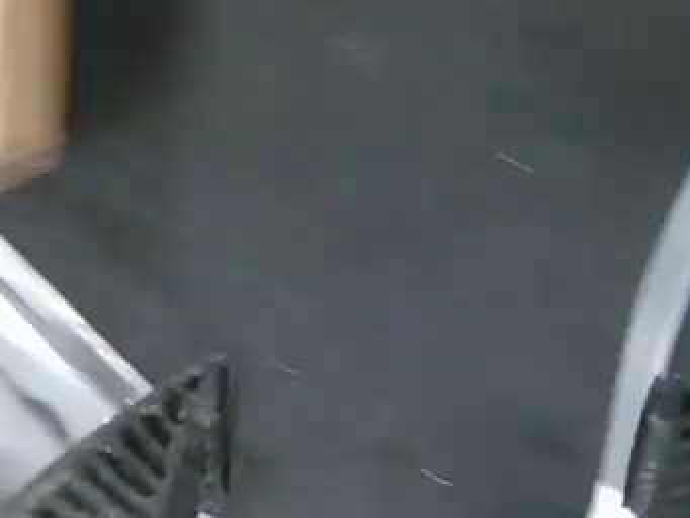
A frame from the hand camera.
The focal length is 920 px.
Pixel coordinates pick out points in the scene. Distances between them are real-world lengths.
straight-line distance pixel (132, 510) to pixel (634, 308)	15.4 centimeters
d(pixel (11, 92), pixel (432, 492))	13.9 centimeters
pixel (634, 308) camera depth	22.3 centimeters
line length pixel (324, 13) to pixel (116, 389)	10.3 centimeters
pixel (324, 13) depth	20.5 centimeters
